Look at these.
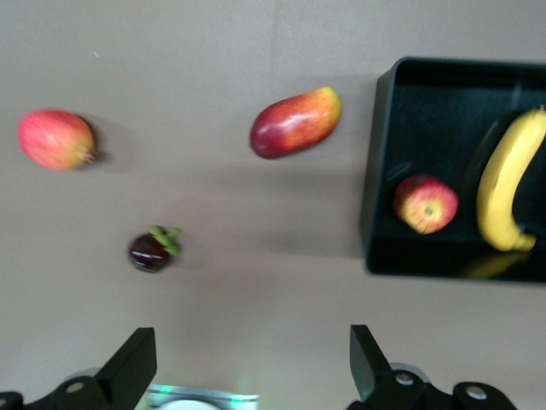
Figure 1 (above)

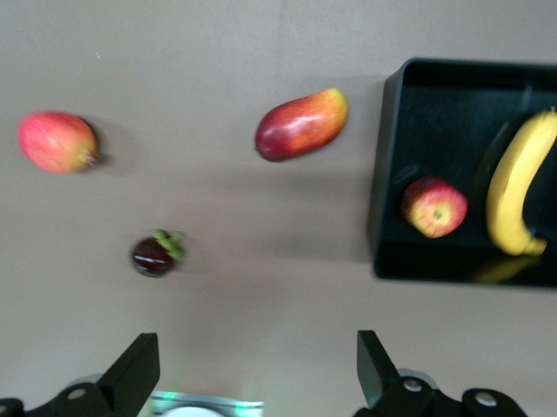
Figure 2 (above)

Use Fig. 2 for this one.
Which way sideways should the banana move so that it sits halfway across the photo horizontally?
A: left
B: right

A

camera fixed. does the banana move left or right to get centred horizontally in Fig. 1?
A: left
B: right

A

